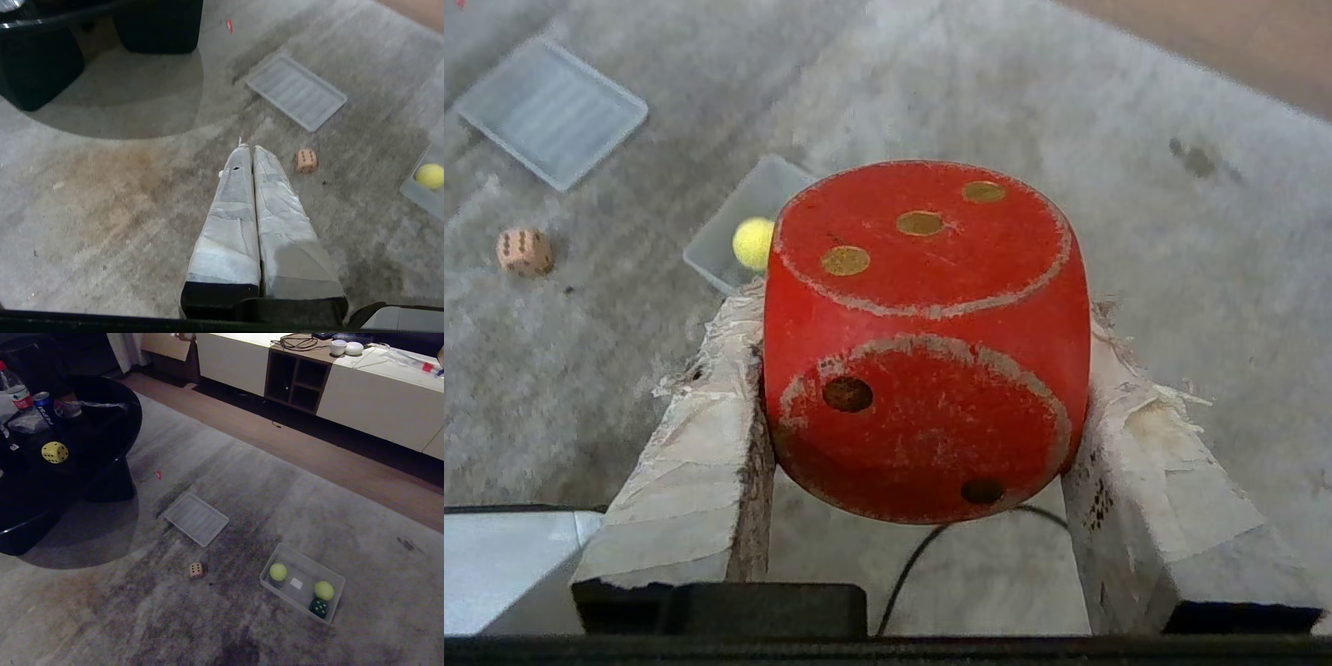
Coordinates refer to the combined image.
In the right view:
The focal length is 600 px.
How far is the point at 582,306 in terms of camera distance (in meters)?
0.78

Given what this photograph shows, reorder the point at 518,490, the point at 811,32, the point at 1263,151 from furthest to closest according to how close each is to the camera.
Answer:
1. the point at 811,32
2. the point at 1263,151
3. the point at 518,490

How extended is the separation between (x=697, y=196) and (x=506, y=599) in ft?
1.90

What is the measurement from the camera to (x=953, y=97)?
0.89 metres

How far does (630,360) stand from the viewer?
0.75 m

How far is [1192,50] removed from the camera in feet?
3.03

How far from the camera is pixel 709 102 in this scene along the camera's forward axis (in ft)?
2.97

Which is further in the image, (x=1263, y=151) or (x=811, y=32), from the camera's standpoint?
(x=811, y=32)

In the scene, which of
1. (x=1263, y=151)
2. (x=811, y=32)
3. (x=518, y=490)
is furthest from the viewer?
(x=811, y=32)

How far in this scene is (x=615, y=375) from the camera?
742 mm

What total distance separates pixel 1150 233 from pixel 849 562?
1.858 feet

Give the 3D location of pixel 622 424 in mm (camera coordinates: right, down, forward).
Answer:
(-330, 114, 719)

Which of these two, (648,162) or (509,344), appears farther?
(648,162)

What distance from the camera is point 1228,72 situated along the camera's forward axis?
904 mm

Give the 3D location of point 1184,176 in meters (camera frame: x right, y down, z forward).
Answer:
(0.406, -0.214, 0.831)

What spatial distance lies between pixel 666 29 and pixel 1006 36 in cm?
55.6

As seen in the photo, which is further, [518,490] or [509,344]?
[509,344]

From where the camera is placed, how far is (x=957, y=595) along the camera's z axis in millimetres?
644

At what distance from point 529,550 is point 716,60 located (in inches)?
31.06

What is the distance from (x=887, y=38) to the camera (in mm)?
945

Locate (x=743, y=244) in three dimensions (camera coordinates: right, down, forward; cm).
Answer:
(-18.4, -11.2, 74.6)

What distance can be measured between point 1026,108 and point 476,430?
0.87 m

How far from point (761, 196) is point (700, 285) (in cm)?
15.9
